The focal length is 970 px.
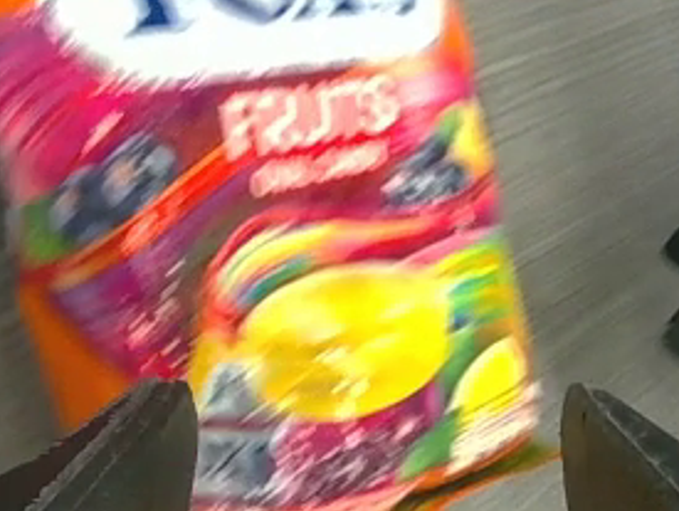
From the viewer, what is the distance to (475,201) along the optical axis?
222mm

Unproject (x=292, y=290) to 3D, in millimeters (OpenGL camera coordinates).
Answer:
(-9, -7, -187)

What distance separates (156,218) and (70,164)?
1.6 cm

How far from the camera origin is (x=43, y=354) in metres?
0.175

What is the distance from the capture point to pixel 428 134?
212 mm

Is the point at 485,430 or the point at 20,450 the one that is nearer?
the point at 20,450

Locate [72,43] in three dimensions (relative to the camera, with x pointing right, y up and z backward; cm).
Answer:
(-4.4, 3.5, -16.3)

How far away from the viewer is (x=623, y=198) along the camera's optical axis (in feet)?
1.021

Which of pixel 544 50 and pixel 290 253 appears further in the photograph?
pixel 544 50

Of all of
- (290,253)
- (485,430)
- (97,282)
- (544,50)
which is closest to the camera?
(97,282)

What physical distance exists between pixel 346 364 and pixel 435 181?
47 mm

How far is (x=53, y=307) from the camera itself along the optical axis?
0.555ft

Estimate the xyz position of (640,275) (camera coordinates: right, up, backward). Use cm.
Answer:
(9.9, -0.7, -31.4)

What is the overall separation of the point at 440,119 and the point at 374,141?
0.070 ft

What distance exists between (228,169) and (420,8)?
6.7cm

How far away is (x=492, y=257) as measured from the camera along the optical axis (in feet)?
0.739

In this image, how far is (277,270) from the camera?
18.5 centimetres

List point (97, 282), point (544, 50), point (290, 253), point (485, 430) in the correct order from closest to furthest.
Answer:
point (97, 282), point (290, 253), point (485, 430), point (544, 50)

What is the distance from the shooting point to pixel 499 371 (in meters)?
0.225

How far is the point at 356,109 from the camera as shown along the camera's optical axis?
0.199 m

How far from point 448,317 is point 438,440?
2.7 centimetres

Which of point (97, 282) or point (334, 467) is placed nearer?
point (97, 282)
